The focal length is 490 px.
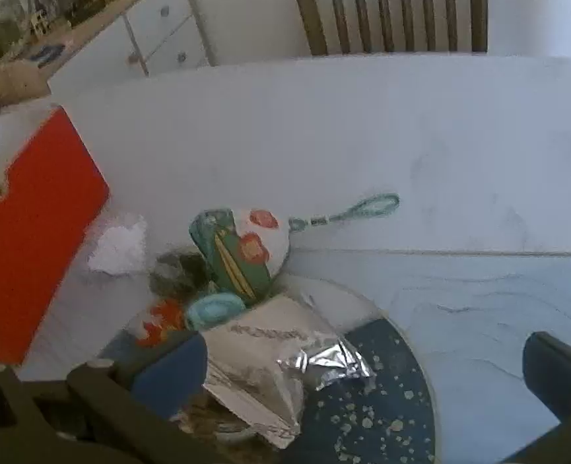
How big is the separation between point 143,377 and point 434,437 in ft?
0.629

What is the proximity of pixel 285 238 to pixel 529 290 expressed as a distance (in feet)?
0.542

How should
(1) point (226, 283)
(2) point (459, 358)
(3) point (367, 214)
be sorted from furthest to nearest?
(3) point (367, 214) > (1) point (226, 283) > (2) point (459, 358)

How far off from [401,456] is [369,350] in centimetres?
7.0

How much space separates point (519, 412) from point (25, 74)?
877 millimetres

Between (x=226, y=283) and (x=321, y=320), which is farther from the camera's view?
(x=226, y=283)

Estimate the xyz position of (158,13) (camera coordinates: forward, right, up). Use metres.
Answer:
(1.077, -0.321, 0.516)

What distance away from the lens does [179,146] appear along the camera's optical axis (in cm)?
50.4

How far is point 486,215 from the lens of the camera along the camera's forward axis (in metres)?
0.332

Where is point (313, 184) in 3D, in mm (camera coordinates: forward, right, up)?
(403, 23, 39)

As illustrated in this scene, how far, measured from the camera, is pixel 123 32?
96.6 centimetres

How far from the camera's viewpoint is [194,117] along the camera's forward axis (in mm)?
537

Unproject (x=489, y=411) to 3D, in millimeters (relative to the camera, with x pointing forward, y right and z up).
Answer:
(236, 107, -98)

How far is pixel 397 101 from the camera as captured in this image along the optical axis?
1.504 feet

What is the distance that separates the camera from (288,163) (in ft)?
1.423

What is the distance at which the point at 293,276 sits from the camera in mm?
342

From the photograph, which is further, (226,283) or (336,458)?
(226,283)

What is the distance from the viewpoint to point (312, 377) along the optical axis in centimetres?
24.9

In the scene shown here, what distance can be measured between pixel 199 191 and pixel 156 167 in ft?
0.256

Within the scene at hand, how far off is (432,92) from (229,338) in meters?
0.324

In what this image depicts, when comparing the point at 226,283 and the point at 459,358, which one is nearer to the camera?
the point at 459,358

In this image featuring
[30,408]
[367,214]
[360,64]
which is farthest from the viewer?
[360,64]

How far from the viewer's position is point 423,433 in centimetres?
24.0
